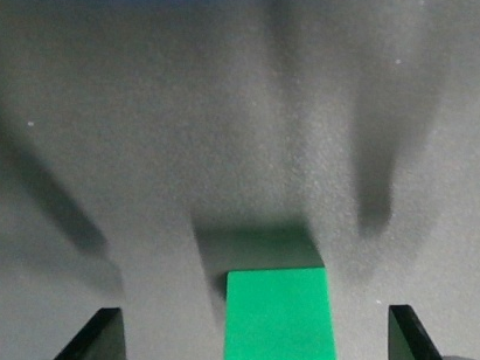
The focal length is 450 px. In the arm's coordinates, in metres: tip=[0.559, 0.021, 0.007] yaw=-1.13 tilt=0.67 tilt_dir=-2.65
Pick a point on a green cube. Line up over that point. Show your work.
Green cube: pixel (280, 359)
Spot straight below the gripper: (257, 336)
Error right in the image ≈ 0.008 m
Error up in the image ≈ 0.019 m, ignoring height (the point only appears below the landing spot because of the viewpoint)
Image right, in the arm's axes = (cos(yaw), sin(yaw)) = (cos(-1.13), sin(-1.13)) = (0.427, -0.904)
Image up, in the arm's axes = (-sin(yaw), cos(yaw)) = (0.904, 0.427)
Move = error right × image right + error up × image up = 0.008 × (0.427, -0.904) + 0.019 × (0.904, 0.427) = (0.021, 0.001) m
Target = tip + move = (0.559, 0.021) + (0.021, 0.001) = (0.580, 0.022) m
Length of the move = √(0.021² + 0.001²) = 0.021 m
Lined up to begin with (within 0.02 m)? 0.021 ≥ 0.02, so no
